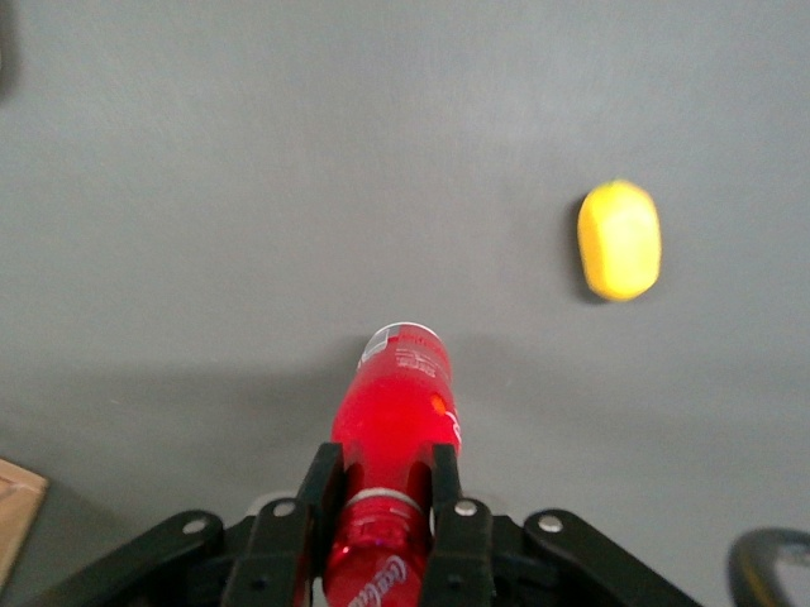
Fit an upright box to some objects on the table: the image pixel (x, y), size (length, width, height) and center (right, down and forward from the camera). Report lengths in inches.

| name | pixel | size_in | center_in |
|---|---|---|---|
| yellow oval object | [618, 226] | [3.2, 1.9, 1.8] | [5.9, -1.8, 13.9] |

